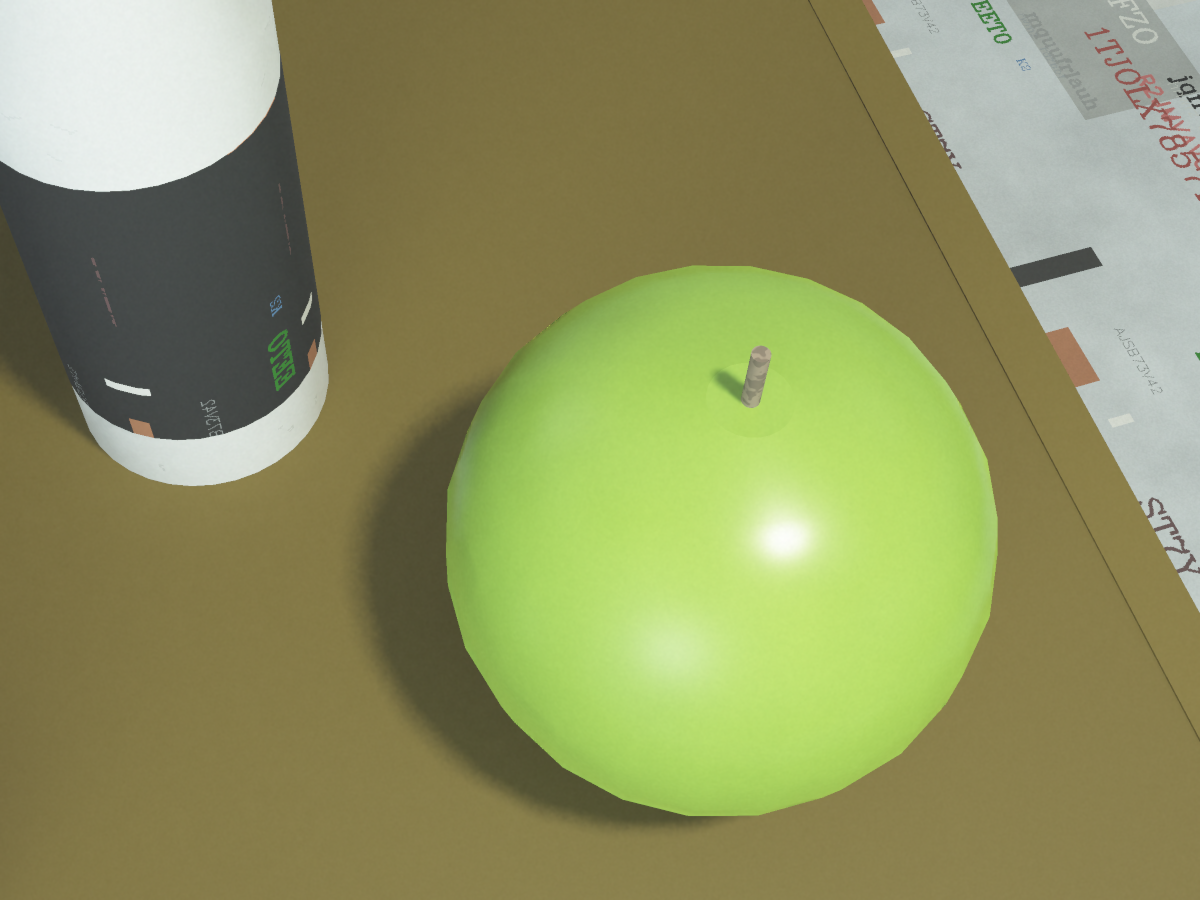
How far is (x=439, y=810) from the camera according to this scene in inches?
10.09

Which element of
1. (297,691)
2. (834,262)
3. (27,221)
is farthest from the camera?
(834,262)

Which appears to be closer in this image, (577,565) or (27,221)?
(577,565)

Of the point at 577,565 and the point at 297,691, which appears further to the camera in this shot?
the point at 297,691

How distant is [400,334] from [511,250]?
0.03 meters

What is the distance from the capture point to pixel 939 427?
0.720 feet

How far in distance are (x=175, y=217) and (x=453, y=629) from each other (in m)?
0.08

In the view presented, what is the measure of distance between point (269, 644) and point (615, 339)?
0.09m

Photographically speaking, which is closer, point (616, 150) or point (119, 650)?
point (119, 650)

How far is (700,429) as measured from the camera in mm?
209

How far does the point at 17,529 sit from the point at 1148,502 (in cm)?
38.7

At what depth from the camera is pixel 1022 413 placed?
301 mm

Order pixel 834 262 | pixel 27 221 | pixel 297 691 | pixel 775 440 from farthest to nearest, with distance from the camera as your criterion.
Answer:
pixel 834 262 > pixel 297 691 > pixel 27 221 > pixel 775 440

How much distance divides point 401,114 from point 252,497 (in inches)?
3.60

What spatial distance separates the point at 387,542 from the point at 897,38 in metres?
0.44

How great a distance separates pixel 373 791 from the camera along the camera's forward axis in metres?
0.26

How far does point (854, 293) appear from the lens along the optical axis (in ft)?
1.03

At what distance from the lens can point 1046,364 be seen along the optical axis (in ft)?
1.01

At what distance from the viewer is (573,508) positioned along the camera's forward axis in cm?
20.9

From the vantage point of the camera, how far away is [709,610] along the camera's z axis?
0.669 ft

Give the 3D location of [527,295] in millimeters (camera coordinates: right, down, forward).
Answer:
(-14, -29, 309)

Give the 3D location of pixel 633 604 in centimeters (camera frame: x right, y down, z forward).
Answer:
(0.4, 1.9, 20.6)

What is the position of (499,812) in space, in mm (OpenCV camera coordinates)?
(-16, 56, 257)
